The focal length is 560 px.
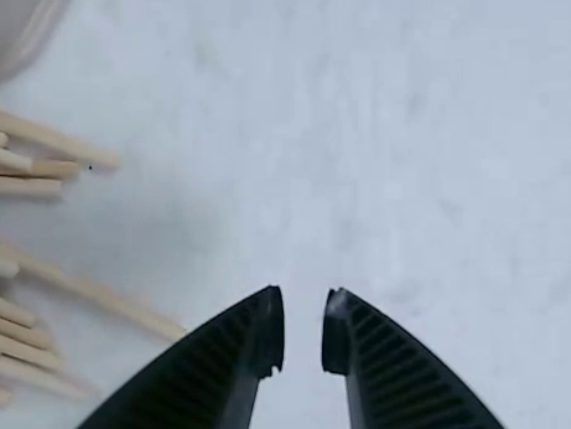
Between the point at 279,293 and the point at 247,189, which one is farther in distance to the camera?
the point at 247,189

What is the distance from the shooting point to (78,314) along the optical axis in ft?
0.575

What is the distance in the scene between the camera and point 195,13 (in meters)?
0.178

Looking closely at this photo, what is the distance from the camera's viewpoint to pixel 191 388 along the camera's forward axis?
0.327ft

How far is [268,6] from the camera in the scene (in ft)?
0.590

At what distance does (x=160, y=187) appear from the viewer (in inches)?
6.98

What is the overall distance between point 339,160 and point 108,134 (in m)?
0.073

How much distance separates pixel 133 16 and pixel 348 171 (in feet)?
0.268

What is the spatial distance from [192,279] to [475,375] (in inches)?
3.90

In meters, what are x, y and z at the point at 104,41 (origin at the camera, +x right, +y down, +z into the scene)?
(-0.055, -0.053, 0.175)

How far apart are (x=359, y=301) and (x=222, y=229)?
0.213 feet

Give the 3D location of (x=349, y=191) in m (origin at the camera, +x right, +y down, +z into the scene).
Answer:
(0.021, -0.007, 0.183)

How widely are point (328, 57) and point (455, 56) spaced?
4.2 cm

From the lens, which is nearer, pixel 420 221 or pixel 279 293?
pixel 279 293

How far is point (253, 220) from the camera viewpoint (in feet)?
0.591

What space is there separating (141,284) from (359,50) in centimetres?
10.2

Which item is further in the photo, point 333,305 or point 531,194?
point 531,194

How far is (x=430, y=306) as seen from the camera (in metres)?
0.185

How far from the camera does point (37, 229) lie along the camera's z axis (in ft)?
0.571

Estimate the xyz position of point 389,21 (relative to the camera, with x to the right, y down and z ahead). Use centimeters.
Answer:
(3.4, -6.2, 18.3)

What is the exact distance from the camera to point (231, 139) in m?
0.179
